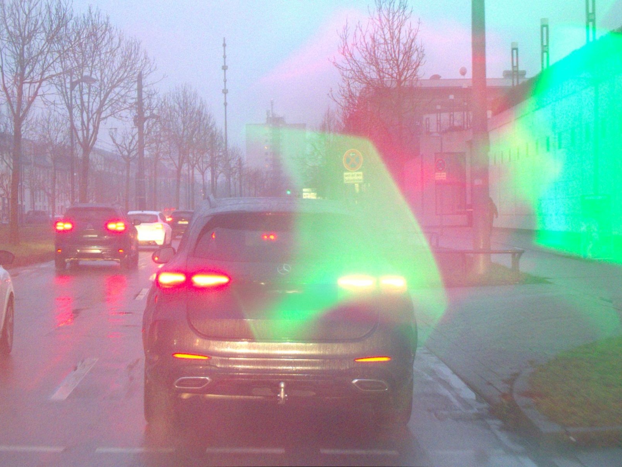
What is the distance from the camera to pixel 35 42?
127ft

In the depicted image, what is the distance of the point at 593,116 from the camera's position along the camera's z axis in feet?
147

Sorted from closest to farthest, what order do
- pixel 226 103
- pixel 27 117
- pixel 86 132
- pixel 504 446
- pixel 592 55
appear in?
pixel 226 103, pixel 504 446, pixel 27 117, pixel 592 55, pixel 86 132

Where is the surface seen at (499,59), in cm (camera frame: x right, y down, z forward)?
(358, -329, 2532)

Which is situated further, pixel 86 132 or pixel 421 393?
pixel 86 132

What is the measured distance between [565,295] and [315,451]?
1365cm

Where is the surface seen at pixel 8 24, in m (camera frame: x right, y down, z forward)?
(-8.95, -6.13, 39.34)

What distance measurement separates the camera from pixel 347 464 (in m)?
8.14

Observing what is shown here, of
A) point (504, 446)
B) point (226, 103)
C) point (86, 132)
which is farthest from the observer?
point (86, 132)

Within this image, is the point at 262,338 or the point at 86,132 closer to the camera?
the point at 262,338

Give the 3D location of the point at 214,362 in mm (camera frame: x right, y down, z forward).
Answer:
(-592, 785, 8180)

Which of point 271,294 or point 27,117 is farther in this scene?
point 27,117

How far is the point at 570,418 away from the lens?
8.84 m

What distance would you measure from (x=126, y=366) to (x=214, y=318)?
62 centimetres

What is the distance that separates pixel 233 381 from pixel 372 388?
2.81ft

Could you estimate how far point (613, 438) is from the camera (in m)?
8.35

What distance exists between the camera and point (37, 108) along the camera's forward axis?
4072 cm

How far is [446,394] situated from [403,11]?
34.0 m

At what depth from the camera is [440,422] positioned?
819 cm

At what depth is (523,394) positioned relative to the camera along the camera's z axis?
10.1 metres

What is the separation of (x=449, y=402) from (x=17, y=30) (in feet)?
115

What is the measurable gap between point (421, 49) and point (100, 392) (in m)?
33.9

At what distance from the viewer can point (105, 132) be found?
5304cm
